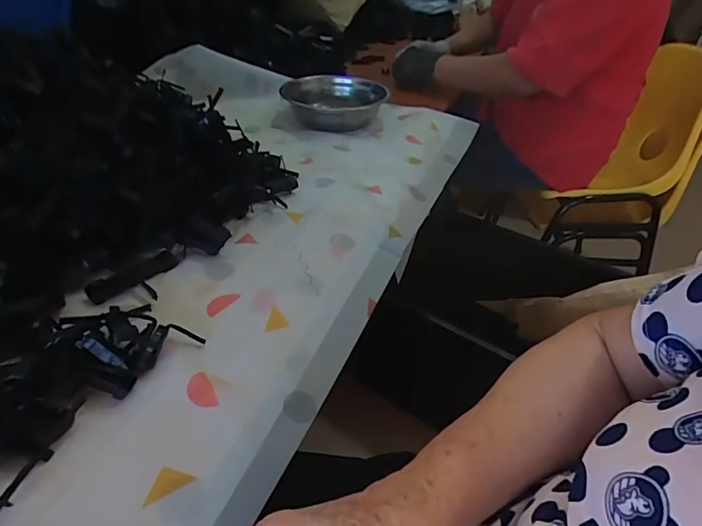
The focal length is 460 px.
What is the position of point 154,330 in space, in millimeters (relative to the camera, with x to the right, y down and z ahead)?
(-180, 61, 423)

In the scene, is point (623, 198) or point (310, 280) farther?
point (623, 198)

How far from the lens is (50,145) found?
0.478 m

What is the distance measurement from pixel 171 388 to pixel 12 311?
16.5cm

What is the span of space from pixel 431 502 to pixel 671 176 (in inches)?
43.88

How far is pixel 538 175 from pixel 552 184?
54 millimetres

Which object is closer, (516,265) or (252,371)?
(252,371)

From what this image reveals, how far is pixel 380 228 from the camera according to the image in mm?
600

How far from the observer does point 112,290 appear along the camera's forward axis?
47.5 centimetres

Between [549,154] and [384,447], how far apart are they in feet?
2.452

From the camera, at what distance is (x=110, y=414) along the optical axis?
1.197ft

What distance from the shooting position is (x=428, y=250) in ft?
3.601

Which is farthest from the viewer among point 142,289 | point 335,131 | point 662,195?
point 662,195

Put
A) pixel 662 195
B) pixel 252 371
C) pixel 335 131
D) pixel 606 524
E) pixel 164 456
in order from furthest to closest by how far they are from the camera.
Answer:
pixel 662 195 → pixel 335 131 → pixel 252 371 → pixel 164 456 → pixel 606 524

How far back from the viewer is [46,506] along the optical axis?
30.4 centimetres

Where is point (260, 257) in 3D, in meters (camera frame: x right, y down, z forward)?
(-0.106, -0.006, 0.542)

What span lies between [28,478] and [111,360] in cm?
9.7

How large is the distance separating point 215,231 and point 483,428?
371mm

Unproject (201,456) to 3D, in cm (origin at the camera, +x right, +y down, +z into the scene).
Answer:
(-11.1, 14.3, 34.2)

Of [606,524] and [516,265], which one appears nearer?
[606,524]

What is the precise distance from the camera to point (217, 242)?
0.532m

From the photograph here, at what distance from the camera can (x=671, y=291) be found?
28.7 centimetres

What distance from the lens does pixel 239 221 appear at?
1.988 ft
